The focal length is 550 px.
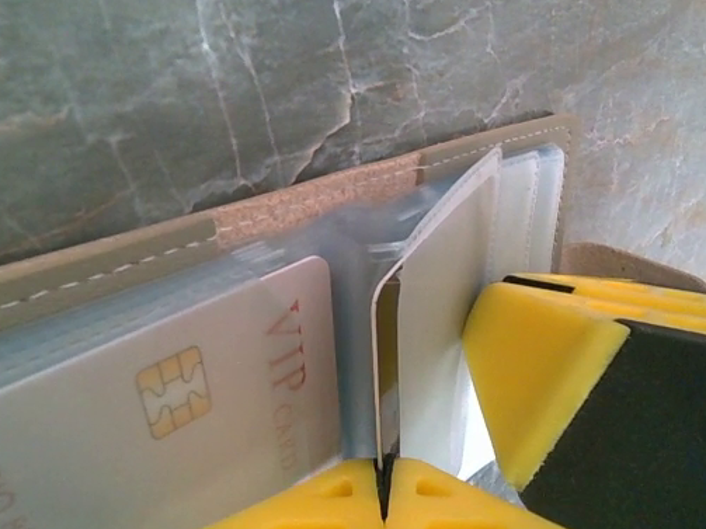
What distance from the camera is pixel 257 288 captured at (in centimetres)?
7.7

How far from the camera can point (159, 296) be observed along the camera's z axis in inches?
2.75

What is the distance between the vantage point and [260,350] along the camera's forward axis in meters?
0.08

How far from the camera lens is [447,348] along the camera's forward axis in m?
0.12

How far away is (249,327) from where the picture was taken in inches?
3.06

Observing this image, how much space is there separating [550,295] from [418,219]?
0.03 m

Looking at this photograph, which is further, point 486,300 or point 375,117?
point 486,300

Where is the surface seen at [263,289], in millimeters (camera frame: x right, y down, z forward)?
(-12, 4, 77)

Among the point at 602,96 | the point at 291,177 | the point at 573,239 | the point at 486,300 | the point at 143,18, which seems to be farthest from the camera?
the point at 573,239

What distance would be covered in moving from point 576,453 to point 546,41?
8.7cm

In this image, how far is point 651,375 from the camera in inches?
3.22

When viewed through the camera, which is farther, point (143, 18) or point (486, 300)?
point (486, 300)

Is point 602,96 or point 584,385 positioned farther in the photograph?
point 602,96

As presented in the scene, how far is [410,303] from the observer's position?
0.10 metres

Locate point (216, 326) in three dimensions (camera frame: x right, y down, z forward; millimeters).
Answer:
(-18, 8, 74)

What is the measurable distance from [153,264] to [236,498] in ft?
0.13

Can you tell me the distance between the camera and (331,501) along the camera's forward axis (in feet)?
0.24

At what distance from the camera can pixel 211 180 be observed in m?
0.08

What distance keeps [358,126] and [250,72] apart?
0.073 feet

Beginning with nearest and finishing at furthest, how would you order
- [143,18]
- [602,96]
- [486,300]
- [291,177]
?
[143,18]
[291,177]
[486,300]
[602,96]

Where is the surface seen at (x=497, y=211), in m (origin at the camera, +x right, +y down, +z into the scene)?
(0.032, -0.012, 0.122)
